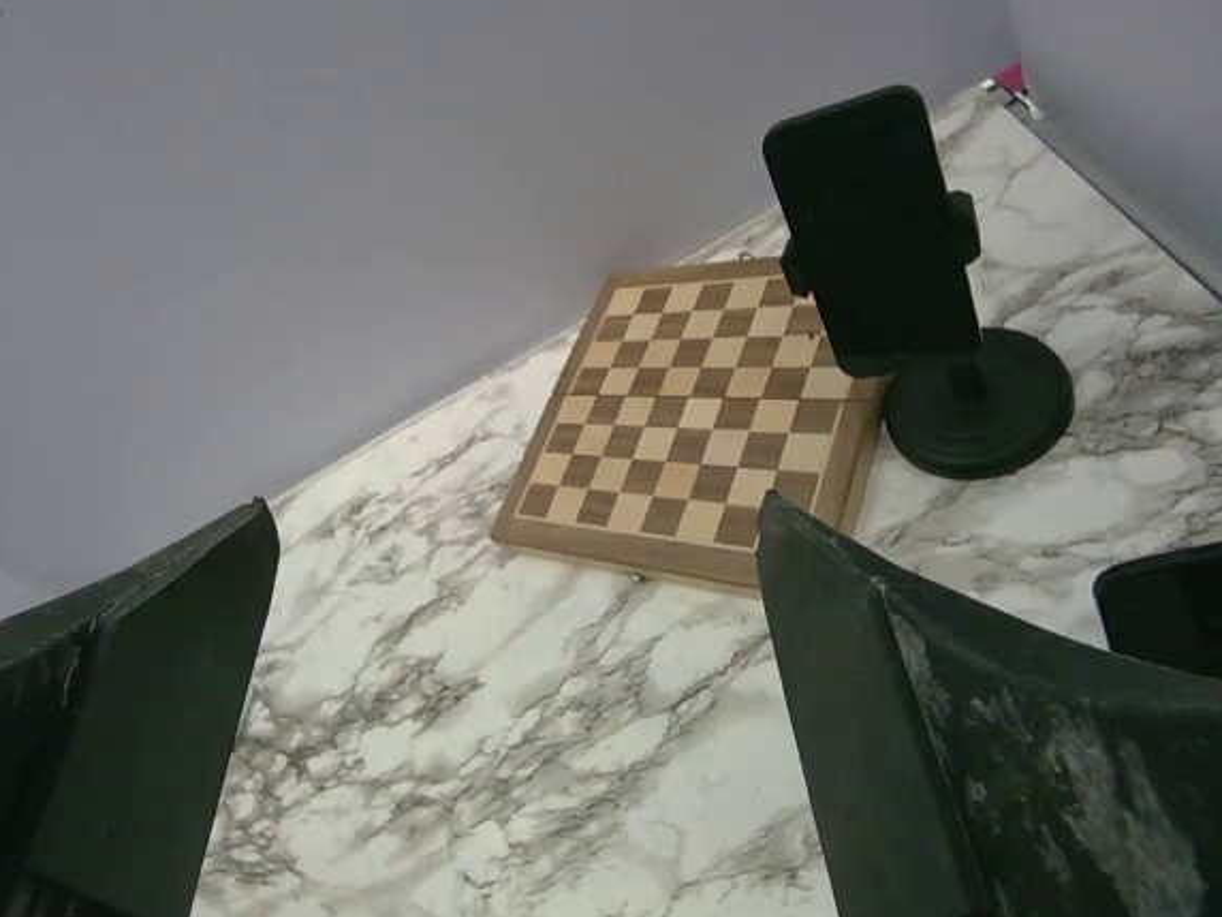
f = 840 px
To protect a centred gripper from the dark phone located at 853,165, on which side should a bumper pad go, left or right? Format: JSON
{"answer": "right"}
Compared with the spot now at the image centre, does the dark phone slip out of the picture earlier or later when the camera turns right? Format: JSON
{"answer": "later"}
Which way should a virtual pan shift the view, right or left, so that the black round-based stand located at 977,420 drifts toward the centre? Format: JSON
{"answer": "right"}
